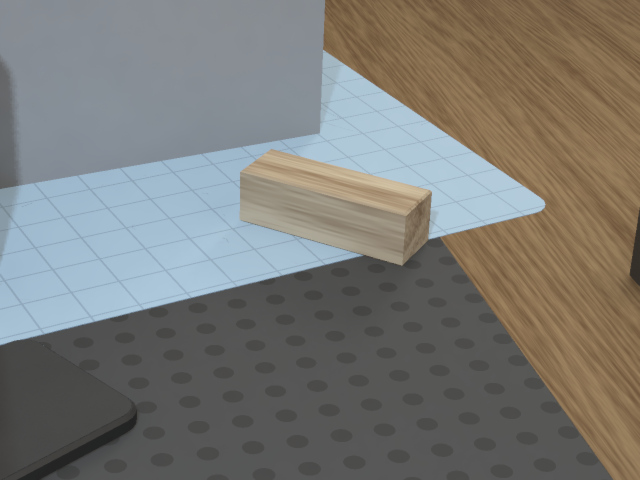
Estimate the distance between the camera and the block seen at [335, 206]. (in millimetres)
706 mm

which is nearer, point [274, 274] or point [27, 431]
point [27, 431]

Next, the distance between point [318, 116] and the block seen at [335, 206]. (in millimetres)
130 mm

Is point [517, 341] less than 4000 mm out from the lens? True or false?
true

